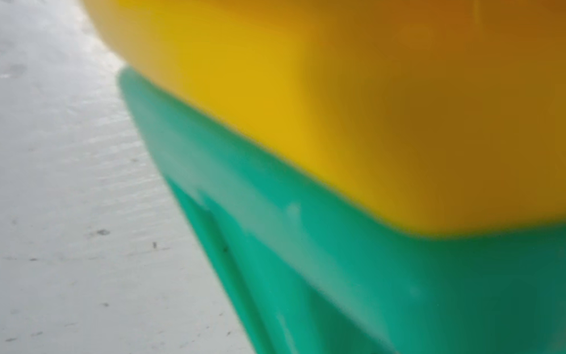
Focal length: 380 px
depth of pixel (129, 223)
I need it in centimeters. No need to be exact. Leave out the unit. 13
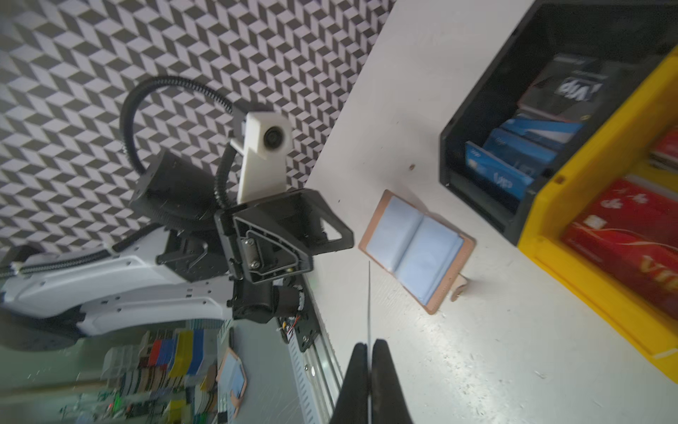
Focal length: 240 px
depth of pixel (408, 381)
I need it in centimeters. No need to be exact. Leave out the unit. 30
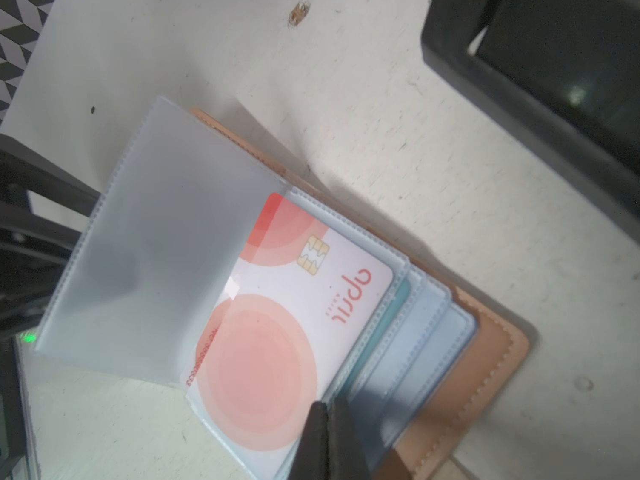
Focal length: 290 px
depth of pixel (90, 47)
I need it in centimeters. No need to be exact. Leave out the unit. 25
